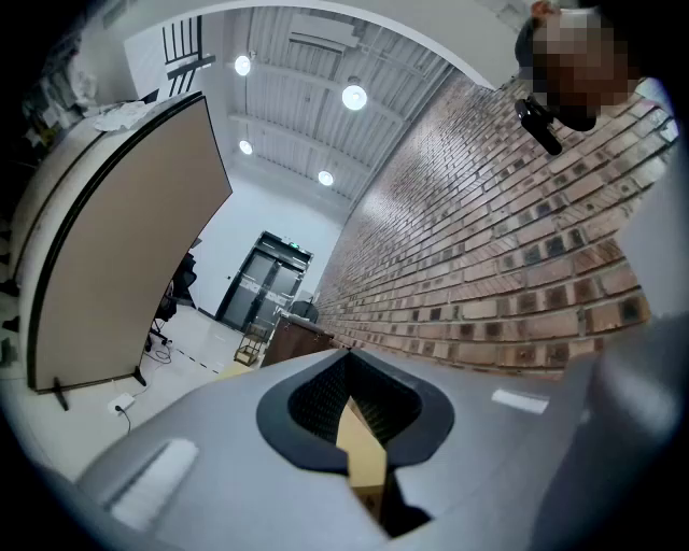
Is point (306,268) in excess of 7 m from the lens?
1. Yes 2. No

2.

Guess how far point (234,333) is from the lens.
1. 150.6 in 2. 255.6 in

1.

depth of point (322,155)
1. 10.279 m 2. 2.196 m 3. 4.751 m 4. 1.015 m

3.

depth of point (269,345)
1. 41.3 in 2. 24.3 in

1.

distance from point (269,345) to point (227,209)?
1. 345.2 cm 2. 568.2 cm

2.

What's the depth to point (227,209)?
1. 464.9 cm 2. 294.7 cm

1.

